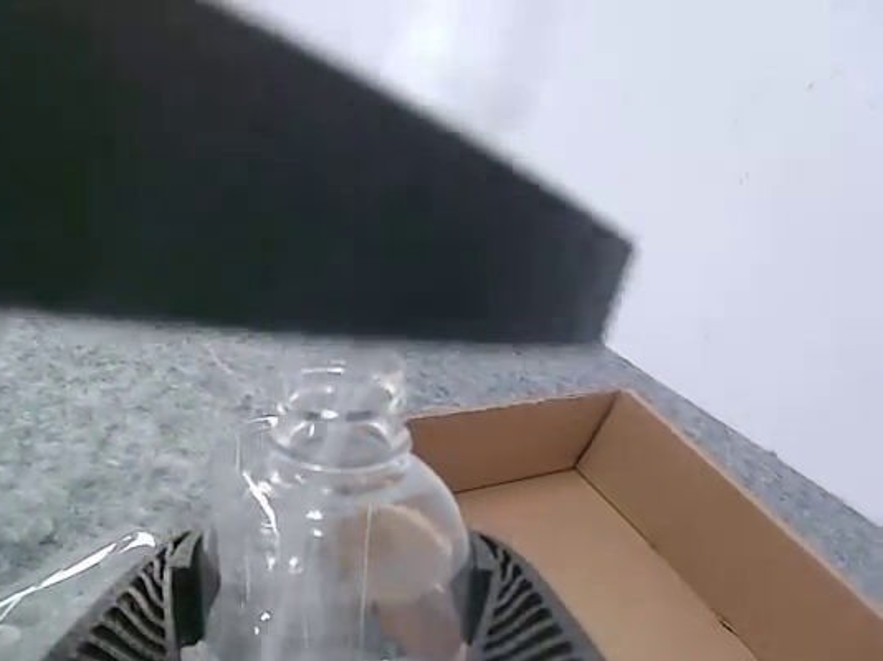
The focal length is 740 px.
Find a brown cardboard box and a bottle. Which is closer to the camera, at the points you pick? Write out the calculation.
Brown cardboard box: at (744, 651), depth ≈ 29.5 cm
Bottle: at (338, 541), depth ≈ 11.5 cm
Compare the depths: 11.5 < 29.5
Closer to the camera: bottle
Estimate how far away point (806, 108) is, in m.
0.40
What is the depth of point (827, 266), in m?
0.41
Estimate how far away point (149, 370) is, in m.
0.31
